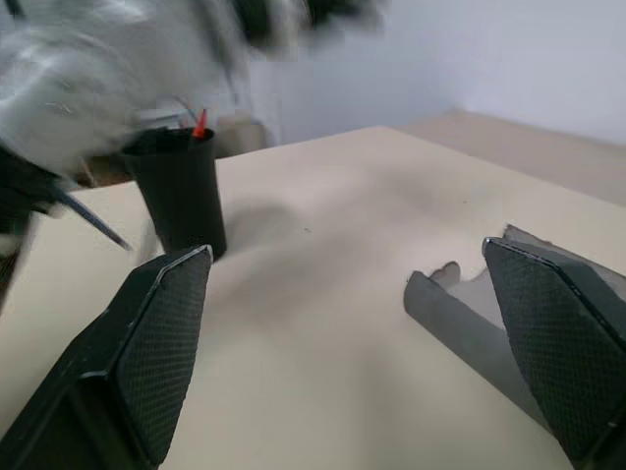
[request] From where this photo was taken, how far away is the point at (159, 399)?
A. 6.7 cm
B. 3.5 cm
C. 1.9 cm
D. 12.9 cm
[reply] A
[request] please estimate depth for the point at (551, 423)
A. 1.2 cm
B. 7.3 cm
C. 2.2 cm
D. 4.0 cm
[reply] B
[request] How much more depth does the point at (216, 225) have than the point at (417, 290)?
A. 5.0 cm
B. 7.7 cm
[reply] B
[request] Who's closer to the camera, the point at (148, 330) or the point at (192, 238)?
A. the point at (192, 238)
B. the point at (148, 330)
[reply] B
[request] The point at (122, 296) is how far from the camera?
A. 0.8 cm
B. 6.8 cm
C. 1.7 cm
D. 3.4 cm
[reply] B
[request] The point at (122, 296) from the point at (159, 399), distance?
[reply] 1.9 cm
